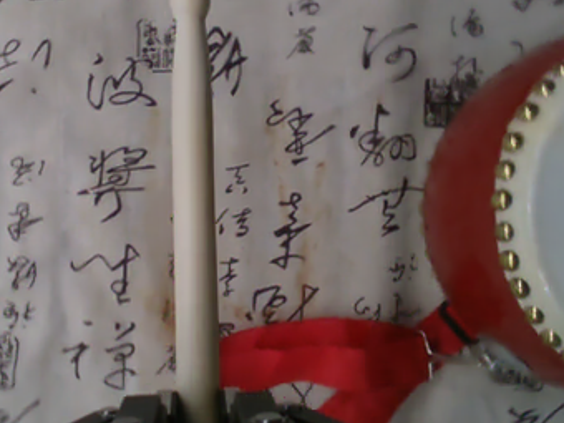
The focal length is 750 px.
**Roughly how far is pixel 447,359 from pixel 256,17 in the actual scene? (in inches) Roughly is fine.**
9 inches

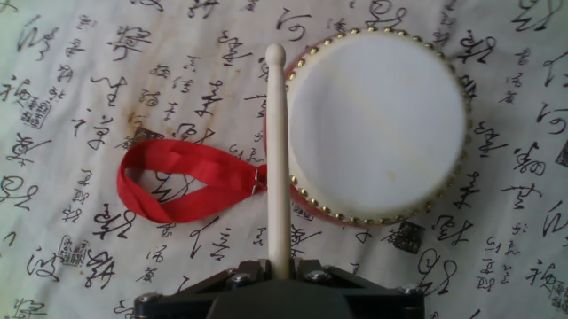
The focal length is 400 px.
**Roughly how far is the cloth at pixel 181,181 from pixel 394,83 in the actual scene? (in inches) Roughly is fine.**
10 inches

